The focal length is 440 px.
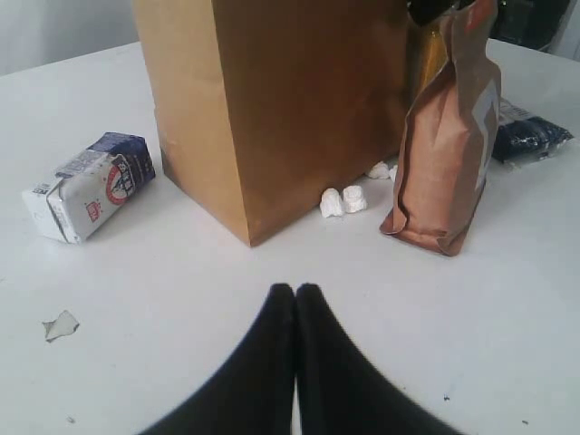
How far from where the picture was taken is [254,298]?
0.321m

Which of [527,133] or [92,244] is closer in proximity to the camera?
[92,244]

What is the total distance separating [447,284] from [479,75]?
6.04 inches

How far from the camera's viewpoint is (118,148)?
1.275 ft

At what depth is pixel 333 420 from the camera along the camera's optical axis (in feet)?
0.202

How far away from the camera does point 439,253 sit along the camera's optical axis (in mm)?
357

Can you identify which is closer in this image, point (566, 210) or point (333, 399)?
point (333, 399)

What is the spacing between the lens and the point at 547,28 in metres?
2.424

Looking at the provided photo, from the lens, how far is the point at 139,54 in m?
0.735

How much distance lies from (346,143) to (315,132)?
0.159 ft

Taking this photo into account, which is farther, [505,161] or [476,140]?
[505,161]

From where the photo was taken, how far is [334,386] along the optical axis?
72mm

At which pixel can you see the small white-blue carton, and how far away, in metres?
(91, 186), 0.357 metres

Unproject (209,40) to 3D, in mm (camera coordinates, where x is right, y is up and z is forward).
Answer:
(-46, 91, 262)

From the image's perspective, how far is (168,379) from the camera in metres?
0.271

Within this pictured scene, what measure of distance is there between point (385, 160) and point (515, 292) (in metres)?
0.182

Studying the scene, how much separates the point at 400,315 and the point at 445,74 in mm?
164

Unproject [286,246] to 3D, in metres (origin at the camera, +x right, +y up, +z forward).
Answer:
(-0.002, -0.041, 0.365)
